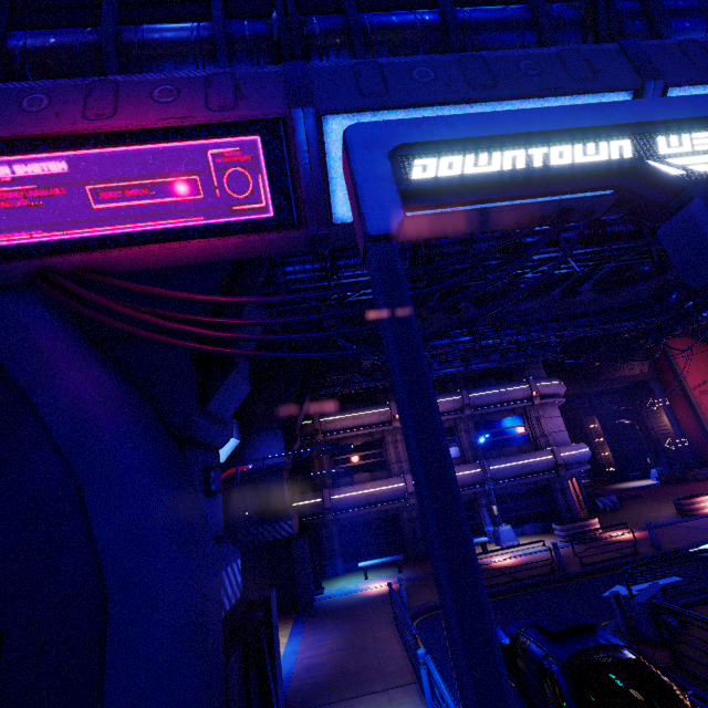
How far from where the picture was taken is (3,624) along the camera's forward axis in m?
4.09

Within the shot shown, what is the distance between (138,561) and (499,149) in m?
5.46

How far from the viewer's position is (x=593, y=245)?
392 inches

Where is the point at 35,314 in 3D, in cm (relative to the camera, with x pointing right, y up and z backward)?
(-475, 59, -529)

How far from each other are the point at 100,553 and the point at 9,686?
5.30 feet

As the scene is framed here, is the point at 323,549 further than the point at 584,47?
Yes

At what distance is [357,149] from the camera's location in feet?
8.09

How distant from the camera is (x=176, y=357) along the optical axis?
6945 millimetres

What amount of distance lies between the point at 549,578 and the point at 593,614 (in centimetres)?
330

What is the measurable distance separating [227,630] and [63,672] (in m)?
3.17

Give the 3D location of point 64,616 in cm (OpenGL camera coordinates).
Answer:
(-338, -307, -413)

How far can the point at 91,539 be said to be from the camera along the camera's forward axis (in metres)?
4.42

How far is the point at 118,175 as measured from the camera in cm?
460

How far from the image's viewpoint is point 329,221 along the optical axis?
5168 millimetres

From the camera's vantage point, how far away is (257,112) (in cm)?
451

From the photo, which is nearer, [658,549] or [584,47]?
[584,47]

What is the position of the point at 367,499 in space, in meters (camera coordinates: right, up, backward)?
(0.83, -8.75, -21.30)

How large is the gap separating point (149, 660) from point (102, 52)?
24.8ft

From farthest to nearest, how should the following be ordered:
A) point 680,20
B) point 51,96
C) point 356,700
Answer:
1. point 356,700
2. point 680,20
3. point 51,96

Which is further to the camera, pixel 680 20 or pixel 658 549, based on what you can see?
pixel 658 549

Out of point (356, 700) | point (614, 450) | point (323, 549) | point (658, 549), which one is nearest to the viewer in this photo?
point (356, 700)

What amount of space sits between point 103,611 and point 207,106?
6272mm

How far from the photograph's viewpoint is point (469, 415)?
2350 cm
